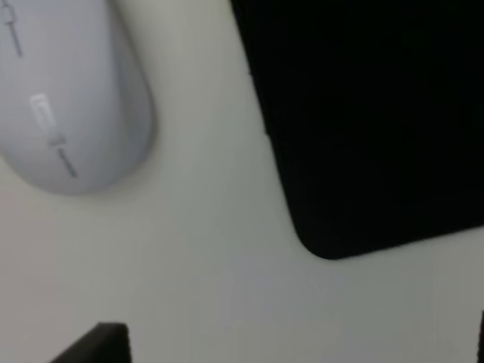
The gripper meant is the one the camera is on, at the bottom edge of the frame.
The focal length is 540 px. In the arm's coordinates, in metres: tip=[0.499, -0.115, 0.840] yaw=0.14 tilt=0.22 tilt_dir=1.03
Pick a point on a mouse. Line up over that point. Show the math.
Mouse: at (76, 105)
Where the gripper would land: (257, 221)
Offset right in the picture ≈ -0.064 m
Offset up in the picture ≈ 0.050 m
Picture right, in the arm's axes = (cos(yaw), sin(yaw)) = (cos(0.14), sin(0.14)) = (0.990, 0.140)
Picture up, in the arm's axes = (-sin(yaw), cos(yaw)) = (-0.140, 0.990)
Move = offset right × picture right + offset up × picture up = -0.064 × (0.990, 0.140) + 0.050 × (-0.140, 0.990) = (-0.070, 0.041) m
New position = tip + move = (0.499, -0.115) + (-0.070, 0.041) = (0.429, -0.074) m
Length of the move = √((-0.070)² + 0.041²) = 0.081 m
Lined up already (within 0.02 m)? 0.081 ≥ 0.02, so no
